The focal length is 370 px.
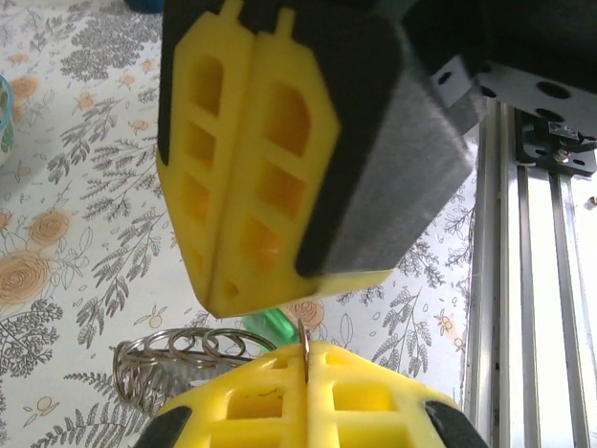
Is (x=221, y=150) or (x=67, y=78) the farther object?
(x=67, y=78)

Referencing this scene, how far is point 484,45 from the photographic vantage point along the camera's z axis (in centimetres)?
6.6

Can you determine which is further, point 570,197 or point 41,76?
point 41,76

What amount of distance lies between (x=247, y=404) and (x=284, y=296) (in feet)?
0.083

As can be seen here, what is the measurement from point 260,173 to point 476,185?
317 millimetres

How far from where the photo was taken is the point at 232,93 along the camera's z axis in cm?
6.2

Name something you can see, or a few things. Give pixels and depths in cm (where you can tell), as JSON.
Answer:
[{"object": "metal rail", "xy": [527, 282], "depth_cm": 28.1}, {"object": "keyring", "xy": [168, 357]}]

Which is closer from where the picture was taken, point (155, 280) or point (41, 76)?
point (155, 280)

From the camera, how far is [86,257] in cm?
26.7

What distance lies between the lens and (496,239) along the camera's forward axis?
0.301 meters

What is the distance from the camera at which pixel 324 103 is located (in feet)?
0.168

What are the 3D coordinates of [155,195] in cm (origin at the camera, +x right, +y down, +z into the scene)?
(-11.5, -2.3, 30.0)

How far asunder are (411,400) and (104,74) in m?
0.421

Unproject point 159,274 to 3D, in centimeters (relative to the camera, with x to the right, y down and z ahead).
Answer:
(-9.9, 3.6, 26.4)

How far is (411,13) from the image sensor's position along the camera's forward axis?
4.6 cm

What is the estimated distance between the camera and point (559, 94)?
0.071m

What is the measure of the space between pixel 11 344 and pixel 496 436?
30.6 cm

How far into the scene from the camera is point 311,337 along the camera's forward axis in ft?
0.811
